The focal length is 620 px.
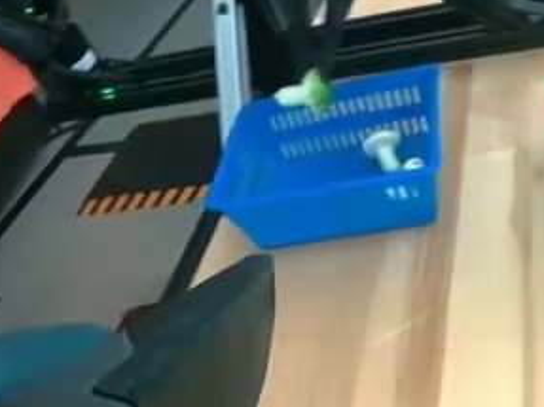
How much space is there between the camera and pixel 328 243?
16.39 inches

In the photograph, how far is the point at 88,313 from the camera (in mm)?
1811

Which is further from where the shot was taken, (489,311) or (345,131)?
(345,131)

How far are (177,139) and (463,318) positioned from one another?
2070 millimetres

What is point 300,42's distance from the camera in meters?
0.359

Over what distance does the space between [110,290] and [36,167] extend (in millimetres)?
923

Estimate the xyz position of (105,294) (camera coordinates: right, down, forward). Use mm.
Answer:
(-454, 253, 1841)

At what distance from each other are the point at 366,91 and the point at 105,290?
154.1 cm

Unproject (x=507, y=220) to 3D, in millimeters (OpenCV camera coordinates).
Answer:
(147, 11, 365)

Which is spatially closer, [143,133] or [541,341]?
[541,341]

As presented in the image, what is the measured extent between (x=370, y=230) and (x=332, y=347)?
3.34 inches

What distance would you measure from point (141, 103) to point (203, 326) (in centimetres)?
63.3

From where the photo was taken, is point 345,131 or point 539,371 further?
point 345,131

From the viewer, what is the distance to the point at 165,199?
6.791ft

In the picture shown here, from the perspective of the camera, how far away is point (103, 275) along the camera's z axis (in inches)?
75.19

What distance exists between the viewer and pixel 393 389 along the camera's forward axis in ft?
1.052

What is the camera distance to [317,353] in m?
0.358

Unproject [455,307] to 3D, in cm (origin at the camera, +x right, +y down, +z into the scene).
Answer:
(10.4, 5.9, 33.8)

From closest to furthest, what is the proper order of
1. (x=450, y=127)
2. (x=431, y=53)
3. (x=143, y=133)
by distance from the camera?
(x=450, y=127)
(x=431, y=53)
(x=143, y=133)

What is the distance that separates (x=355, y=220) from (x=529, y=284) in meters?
0.118

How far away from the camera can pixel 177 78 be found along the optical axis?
2.183 ft

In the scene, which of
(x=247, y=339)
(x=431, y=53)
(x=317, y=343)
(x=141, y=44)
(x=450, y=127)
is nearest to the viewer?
(x=247, y=339)

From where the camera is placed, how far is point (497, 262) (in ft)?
1.138
